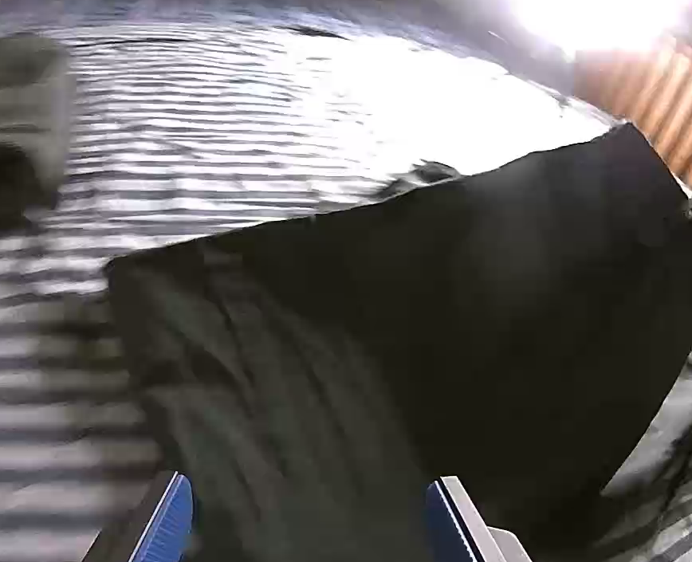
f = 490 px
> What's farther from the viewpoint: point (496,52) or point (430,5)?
Point (430,5)
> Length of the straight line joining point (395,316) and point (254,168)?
18.5cm
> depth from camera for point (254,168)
36.9cm
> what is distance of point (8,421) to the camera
17.6cm
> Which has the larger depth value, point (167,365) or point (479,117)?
Point (479,117)
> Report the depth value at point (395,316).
25.0cm
